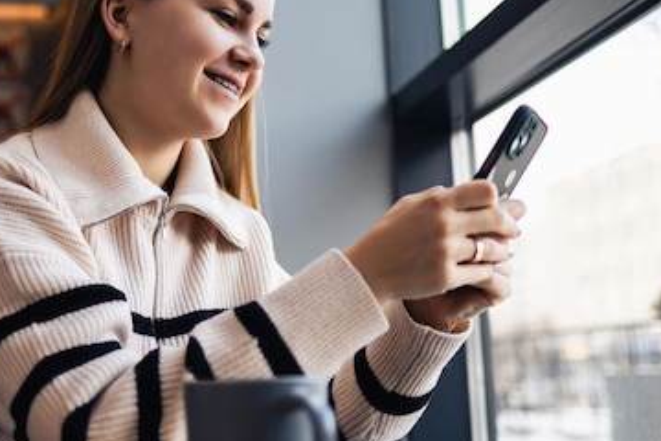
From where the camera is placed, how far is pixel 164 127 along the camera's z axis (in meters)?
1.27

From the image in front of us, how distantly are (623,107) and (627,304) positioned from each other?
28cm

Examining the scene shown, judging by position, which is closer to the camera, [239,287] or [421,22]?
[239,287]

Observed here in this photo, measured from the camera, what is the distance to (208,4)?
49.1 inches

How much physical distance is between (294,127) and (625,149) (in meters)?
0.70

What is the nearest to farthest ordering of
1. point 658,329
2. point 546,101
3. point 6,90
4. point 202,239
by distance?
point 202,239
point 658,329
point 546,101
point 6,90

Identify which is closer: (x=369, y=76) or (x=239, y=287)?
(x=239, y=287)

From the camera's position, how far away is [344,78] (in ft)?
7.10

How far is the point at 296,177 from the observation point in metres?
2.11

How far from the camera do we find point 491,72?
5.91 ft

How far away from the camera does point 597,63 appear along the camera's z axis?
1673mm

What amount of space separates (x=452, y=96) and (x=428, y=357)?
0.99 m

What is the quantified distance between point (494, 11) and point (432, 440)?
0.84 meters

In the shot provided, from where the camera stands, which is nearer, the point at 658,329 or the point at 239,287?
the point at 239,287

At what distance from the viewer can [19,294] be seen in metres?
0.95

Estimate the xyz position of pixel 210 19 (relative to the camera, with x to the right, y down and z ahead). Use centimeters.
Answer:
(-14, -23, 124)

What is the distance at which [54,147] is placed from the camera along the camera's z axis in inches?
46.6

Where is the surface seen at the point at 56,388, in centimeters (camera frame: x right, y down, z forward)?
(-22, 14, 89)

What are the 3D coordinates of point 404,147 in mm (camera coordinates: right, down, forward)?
(143, -140, 2155)

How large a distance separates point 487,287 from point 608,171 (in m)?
0.73

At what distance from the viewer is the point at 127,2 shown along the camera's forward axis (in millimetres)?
1306

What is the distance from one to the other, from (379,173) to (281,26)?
35 centimetres

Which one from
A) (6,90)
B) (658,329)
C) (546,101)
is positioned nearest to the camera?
(658,329)
